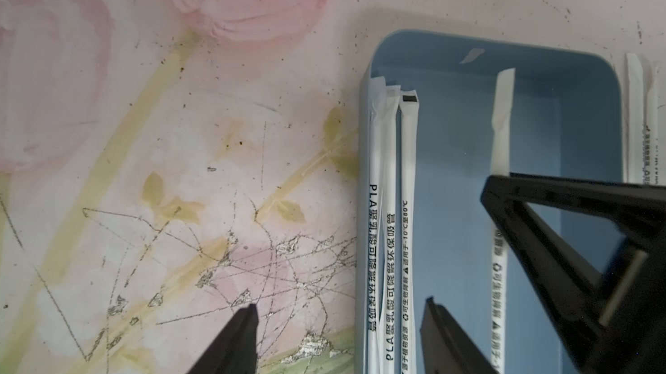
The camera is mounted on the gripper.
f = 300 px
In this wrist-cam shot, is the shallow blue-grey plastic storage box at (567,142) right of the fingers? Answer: yes
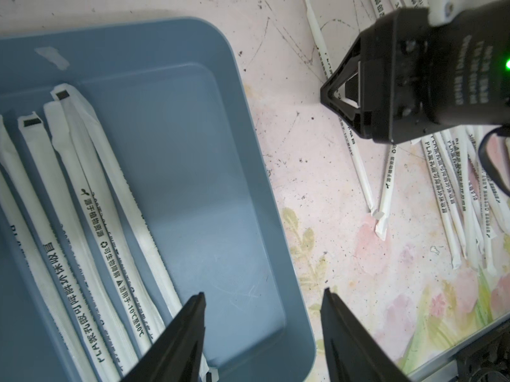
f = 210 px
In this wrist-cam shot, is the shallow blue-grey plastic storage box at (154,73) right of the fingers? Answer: no
